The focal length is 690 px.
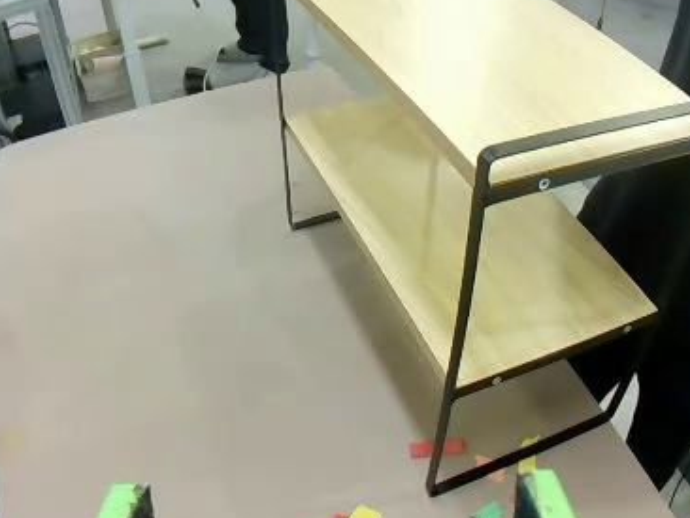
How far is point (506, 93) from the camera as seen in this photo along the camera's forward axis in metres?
0.429

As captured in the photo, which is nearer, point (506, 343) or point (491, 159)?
point (491, 159)

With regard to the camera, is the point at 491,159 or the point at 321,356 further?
the point at 321,356

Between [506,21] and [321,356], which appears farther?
[321,356]

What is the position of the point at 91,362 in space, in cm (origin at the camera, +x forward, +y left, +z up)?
(72.8, 28.3, -11.5)

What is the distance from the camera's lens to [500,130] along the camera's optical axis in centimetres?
40.1

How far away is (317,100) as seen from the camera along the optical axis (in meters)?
1.041

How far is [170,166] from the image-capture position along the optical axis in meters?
0.966

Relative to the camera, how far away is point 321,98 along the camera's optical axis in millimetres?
1044

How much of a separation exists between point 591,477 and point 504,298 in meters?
0.203

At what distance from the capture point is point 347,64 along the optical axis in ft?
3.654

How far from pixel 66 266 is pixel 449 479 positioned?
1.815 feet

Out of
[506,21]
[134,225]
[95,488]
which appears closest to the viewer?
[506,21]

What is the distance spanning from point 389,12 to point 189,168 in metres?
0.510

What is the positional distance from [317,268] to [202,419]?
22.7 centimetres

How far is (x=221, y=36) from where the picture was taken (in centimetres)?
284.3

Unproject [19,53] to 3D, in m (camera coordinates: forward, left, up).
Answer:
(2.576, 1.340, 0.879)

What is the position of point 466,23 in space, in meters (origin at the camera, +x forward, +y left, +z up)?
(0.501, -0.095, 0.179)

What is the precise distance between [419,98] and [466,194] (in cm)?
20.9

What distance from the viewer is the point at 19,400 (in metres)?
0.697

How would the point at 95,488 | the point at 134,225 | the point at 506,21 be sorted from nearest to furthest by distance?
1. the point at 506,21
2. the point at 95,488
3. the point at 134,225

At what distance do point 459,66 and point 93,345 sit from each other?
1.705 feet

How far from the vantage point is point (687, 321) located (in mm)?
678
